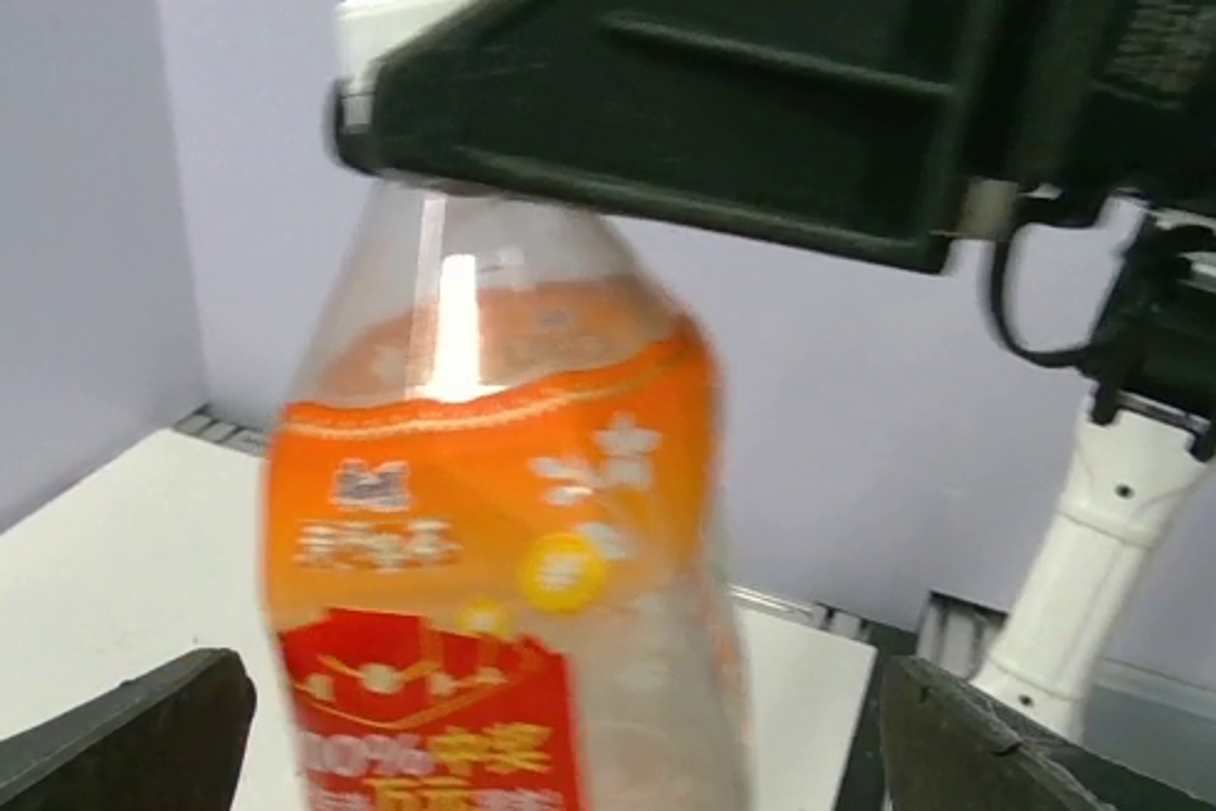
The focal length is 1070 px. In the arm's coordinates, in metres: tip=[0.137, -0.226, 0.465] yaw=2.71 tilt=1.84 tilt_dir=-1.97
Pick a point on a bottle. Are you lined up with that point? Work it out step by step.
Bottle: pixel (498, 602)
Spot straight below the gripper: (560, 673)
Offset right in the picture ≈ -0.010 m
Offset up in the picture ≈ -0.006 m, ignoring height (the point only appears above the landing spot because of the viewpoint)
Picture right, in the arm's axes = (cos(yaw), sin(yaw)) = (cos(2.71), sin(2.71)) = (-0.908, 0.418)
Picture up, in the arm's axes = (-sin(yaw), cos(yaw)) = (-0.418, -0.908)
Move = offset right · picture right + offset up · picture up = -0.010 · (-0.908, 0.418) + (-0.006) · (-0.418, -0.908) = (0.012, 0.001) m
Goal = tip + move = (0.137, -0.226) + (0.012, 0.001) = (0.149, -0.225) m
Distance to move = √(0.012² + 0.001²) = 0.012 m
Lined up (within 0.02 m)? 0.012 < 0.02, so yes
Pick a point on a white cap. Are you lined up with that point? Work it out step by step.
White cap: pixel (389, 18)
Spot straight below the gripper: (560, 673)
Offset right in the picture ≈ -0.033 m
Offset up in the picture ≈ 0.048 m
Picture right, in the arm's axes = (cos(yaw), sin(yaw)) = (cos(2.71), sin(2.71)) = (-0.908, 0.418)
Picture up, in the arm's axes = (-sin(yaw), cos(yaw)) = (-0.418, -0.908)
Move = offset right · picture right + offset up · picture up = -0.033 · (-0.908, 0.418) + 0.048 · (-0.418, -0.908) = (0.010, -0.057) m
Goal = tip + move = (0.137, -0.226) + (0.010, -0.057) = (0.147, -0.283) m
Distance to move = √(0.010² + (-0.057)²) = 0.058 m
Lined up (within 0.02 m)? 0.058 ≥ 0.02, so no
